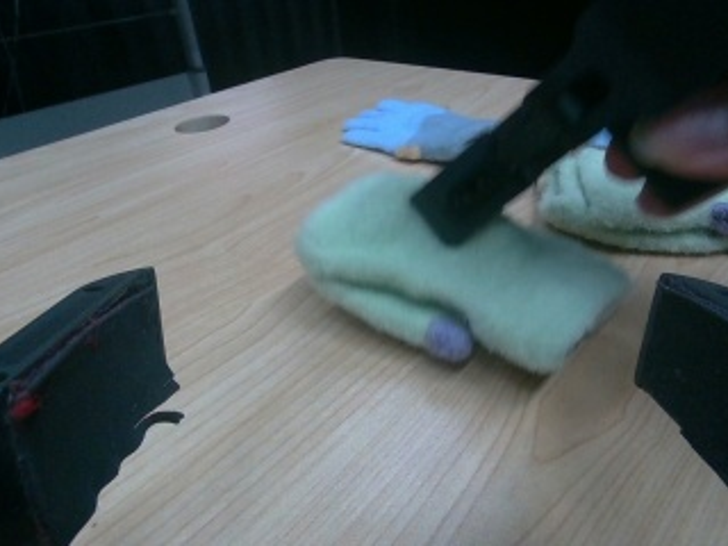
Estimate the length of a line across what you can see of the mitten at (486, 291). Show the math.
True size ≈ 10.6 cm
Opposite edges: (307, 217), (585, 332)
Size in the image = √((585 − 307)² + (332 − 217)²) = 301 px
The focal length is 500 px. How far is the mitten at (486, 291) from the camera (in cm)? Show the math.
Distance = focal length × true size / size in the image = 500 × 10.6 / 301 = 17.6 cm
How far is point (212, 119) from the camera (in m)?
0.46
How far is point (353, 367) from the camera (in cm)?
18.1
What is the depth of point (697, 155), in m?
0.11
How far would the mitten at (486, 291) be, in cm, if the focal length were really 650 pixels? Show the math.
Distance = focal length × true size / size in the image = 650 × 10.6 / 301 = 22.9 cm
